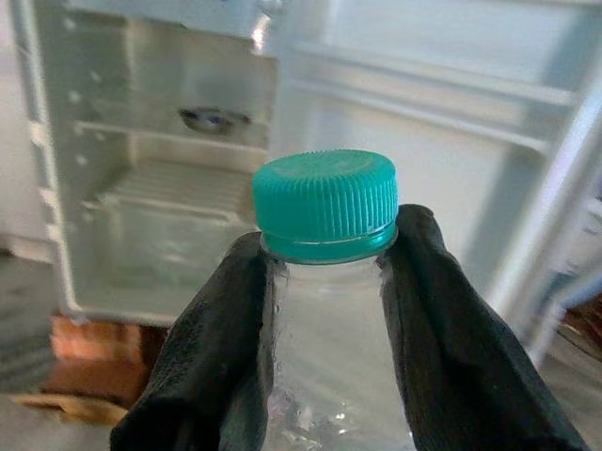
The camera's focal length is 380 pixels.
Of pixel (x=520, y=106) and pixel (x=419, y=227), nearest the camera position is pixel (x=419, y=227).
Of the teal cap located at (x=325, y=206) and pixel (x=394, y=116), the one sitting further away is pixel (x=394, y=116).
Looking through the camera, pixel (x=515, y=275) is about 438 millimetres away.
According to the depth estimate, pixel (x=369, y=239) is 72 millimetres from the camera.
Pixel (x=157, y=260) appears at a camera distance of 897 millimetres.
